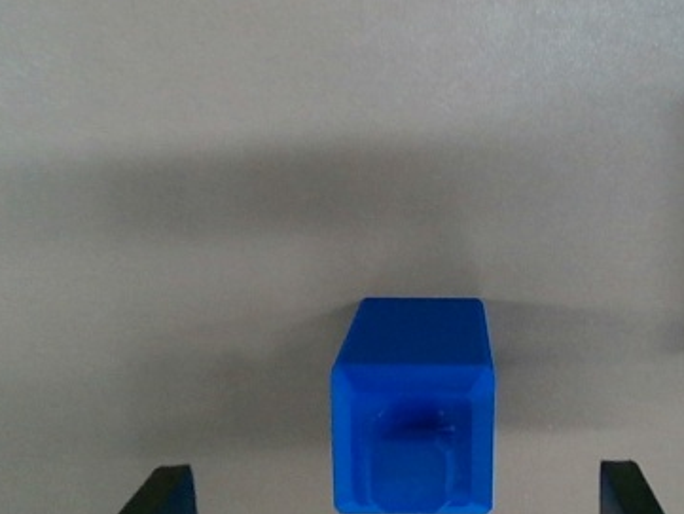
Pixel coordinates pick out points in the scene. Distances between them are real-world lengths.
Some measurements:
Pixel (393,355) and pixel (311,338) sit about 6.8 centimetres from each other.
Depth comparison of pixel (393,355) and pixel (118,31): the farther is pixel (118,31).
A straight line from pixel (470,264) to pixel (135,167) would be 12.4 centimetres long.
The depth at pixel (135,167) is 27.1 centimetres.
The actual distance between pixel (641,338) and pixel (118,31) is close to 21.6 centimetres.
